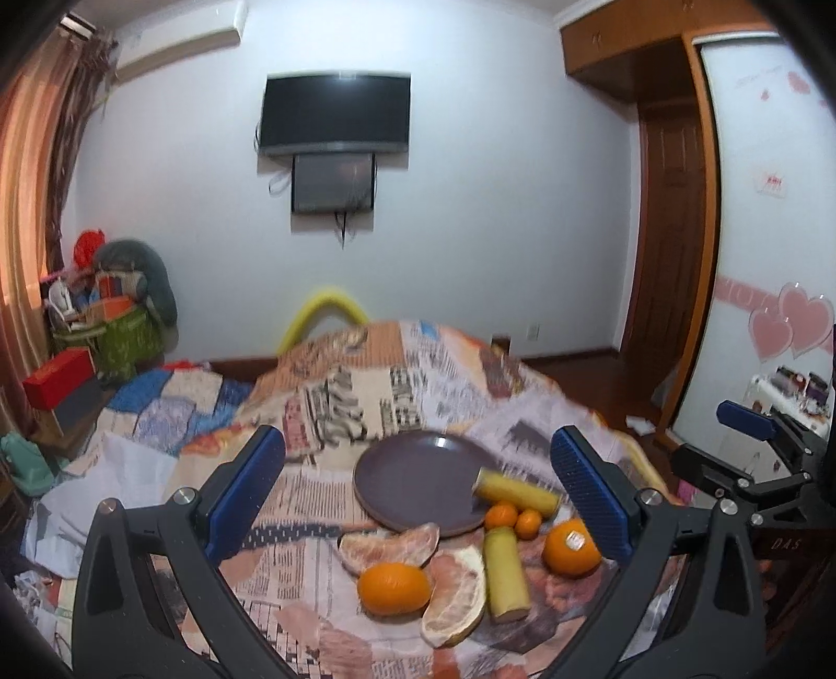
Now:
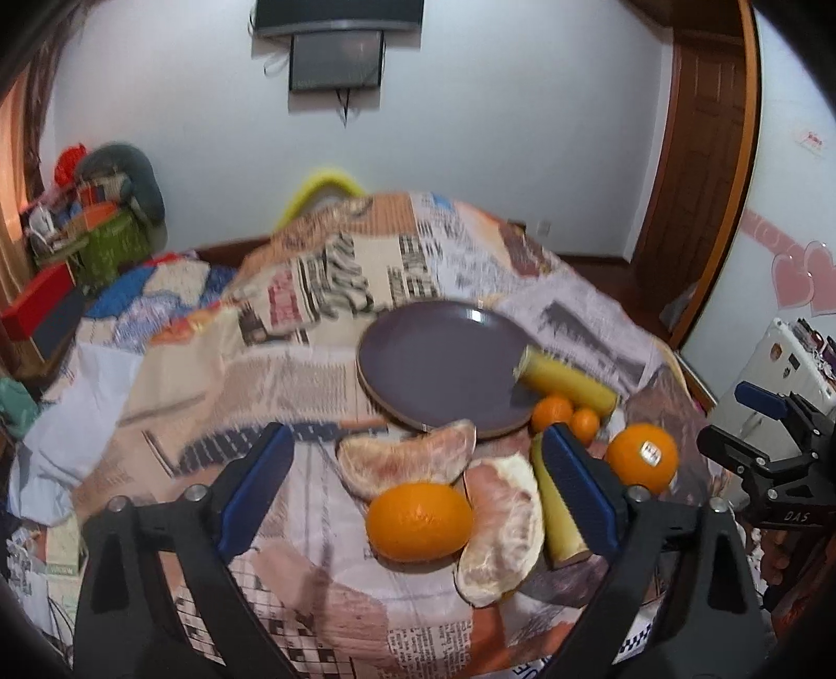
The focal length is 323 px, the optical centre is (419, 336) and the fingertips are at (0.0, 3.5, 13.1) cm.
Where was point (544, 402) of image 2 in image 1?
[492, 510]
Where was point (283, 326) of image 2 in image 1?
[296, 451]
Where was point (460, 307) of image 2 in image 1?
[436, 436]
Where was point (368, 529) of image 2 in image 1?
[359, 594]
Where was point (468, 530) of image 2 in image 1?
[428, 594]
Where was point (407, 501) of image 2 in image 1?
[383, 573]
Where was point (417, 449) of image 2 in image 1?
[395, 543]
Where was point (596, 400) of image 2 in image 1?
[539, 503]
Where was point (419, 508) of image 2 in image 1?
[390, 577]
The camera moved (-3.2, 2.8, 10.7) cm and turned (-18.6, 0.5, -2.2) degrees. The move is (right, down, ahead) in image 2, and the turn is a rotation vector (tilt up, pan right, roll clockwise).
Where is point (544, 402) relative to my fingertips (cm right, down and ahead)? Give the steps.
Match in image 1: (492, 510)
Lens distortion: large, but it has little effect on this depth
Without the rotation = (492, 510) rotated by (18.6, -0.5, 2.2) degrees = (477, 393)
Parallax in x = 477 − 544 = -67 px
Pixels from centre = 477 − 419 = 58 px
Depth = (focal length × move right − pixels from centre × move ahead) ÷ parallax = (323 × (-3.2) − 58 × 10.7) ÷ (-67) = (-1033.6 − 620.6) ÷ (-67) = -1654.2 ÷ (-67) = 24.7 cm
Right of the camera ≈ 10.3 cm
Down from the camera ≈ 5.4 cm
From the fingertips = (right, down, depth) − fingertips = (10.3, 5.4, 24.7) − (0.0, 3.5, 13.1) = (10.3, 1.9, 11.6) cm
Between the fingers? no
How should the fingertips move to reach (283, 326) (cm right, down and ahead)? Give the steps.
Match in image 1: (296, 451)
Lens distortion: too large to triangulate
Depth ≈ 34.6 cm
Right of the camera ≈ -15.6 cm
Down from the camera ≈ -1.2 cm
From the fingertips = (right, down, depth) − fingertips = (-15.6, -1.2, 34.6) − (0.0, 3.5, 13.1) = (-15.6, -4.7, 21.5) cm
Between the fingers? no
